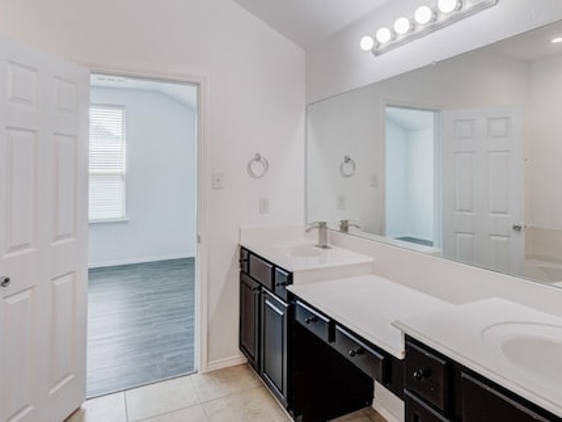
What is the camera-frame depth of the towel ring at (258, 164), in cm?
288.7
